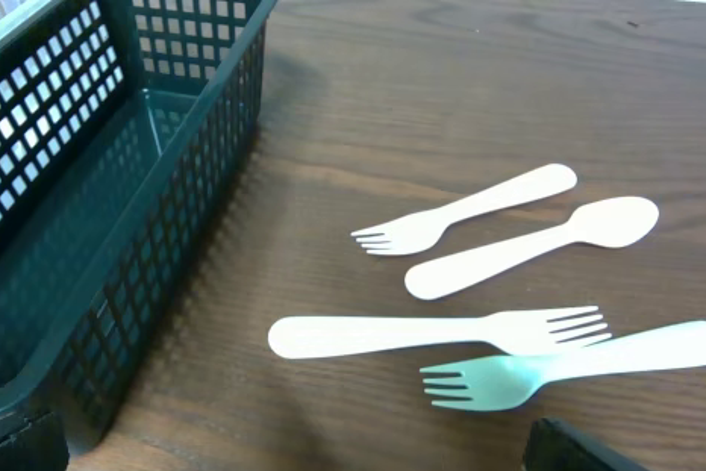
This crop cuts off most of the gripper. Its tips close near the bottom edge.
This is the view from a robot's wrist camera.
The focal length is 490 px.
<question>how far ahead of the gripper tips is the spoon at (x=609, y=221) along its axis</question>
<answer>around 20.8cm</answer>
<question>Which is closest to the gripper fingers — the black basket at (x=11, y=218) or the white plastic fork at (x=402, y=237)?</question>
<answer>the white plastic fork</answer>
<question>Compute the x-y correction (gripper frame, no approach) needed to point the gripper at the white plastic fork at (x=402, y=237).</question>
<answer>6.3cm right; 3.0cm down</answer>
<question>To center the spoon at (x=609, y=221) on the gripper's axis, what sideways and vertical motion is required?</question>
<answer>19.0cm right; 2.4cm down</answer>
